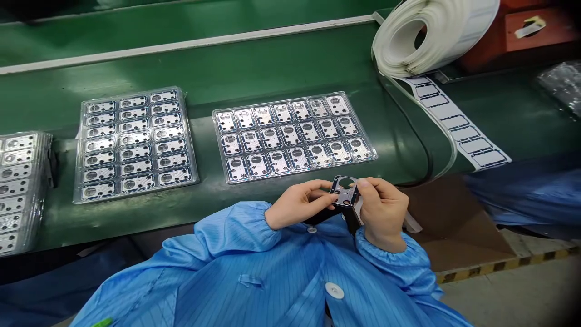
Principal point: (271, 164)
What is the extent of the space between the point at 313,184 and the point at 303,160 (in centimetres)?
9.4

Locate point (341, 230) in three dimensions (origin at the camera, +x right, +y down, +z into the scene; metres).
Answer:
(0.177, 0.223, 0.368)

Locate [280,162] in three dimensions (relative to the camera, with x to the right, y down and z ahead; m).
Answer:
(0.018, -0.005, 0.304)

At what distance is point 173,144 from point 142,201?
0.167 metres

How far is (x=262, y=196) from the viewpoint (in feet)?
0.963

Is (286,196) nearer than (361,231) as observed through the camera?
Yes

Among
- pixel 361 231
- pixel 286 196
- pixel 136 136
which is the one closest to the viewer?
pixel 286 196

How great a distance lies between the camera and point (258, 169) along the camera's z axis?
0.986 feet

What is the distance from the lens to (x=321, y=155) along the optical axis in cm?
30.8

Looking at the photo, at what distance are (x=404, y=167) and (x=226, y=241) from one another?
1.295ft

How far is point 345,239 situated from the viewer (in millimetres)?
344

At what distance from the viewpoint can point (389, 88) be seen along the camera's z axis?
1.160 feet

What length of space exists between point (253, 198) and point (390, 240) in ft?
0.763

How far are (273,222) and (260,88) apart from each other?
0.424 metres

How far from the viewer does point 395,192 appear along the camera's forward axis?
0.202 m

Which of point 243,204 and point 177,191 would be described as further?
point 177,191

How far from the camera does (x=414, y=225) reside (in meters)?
0.708

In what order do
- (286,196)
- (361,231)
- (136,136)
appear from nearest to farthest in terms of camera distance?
(286,196) < (361,231) < (136,136)

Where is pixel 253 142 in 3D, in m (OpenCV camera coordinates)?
(-0.040, -0.063, 0.317)

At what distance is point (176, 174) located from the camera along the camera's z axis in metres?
0.292

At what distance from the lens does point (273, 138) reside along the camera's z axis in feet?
1.052

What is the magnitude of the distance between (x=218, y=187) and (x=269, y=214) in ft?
0.465
